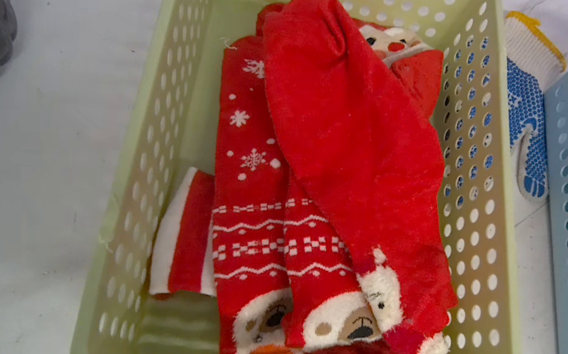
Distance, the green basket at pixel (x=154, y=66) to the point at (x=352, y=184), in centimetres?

12 centimetres

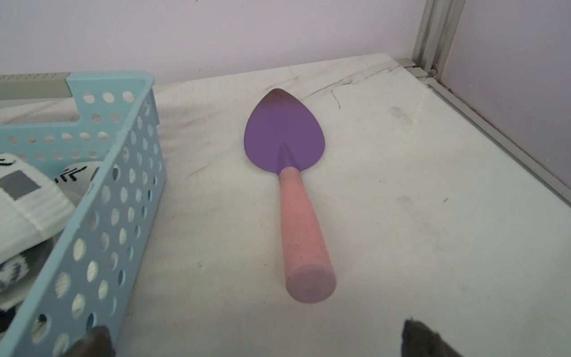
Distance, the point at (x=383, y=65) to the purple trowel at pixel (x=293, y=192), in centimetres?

27 centimetres

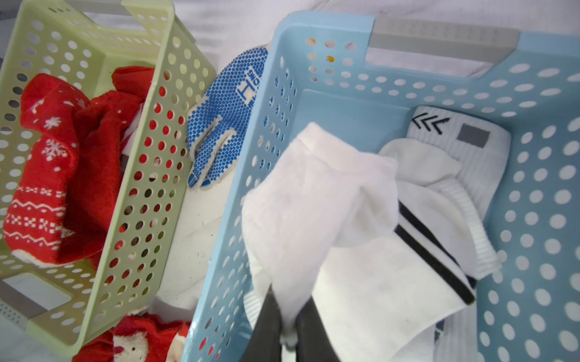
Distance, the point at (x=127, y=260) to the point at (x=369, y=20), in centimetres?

27 centimetres

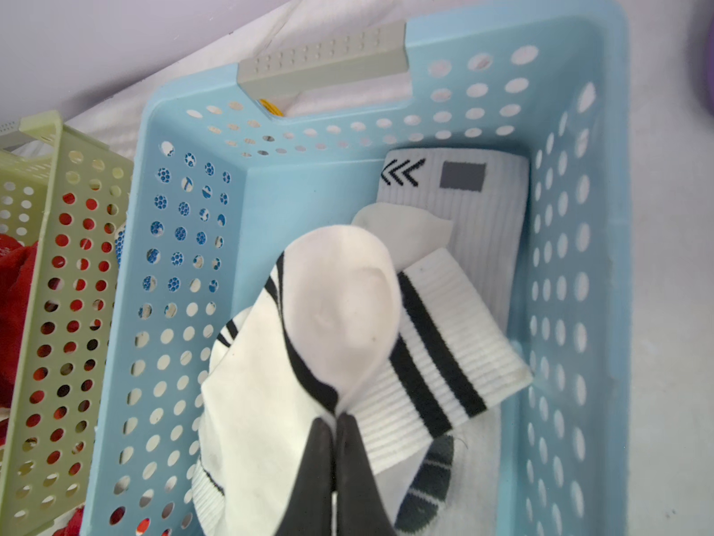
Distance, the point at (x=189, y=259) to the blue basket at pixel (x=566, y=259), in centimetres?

20 centimetres

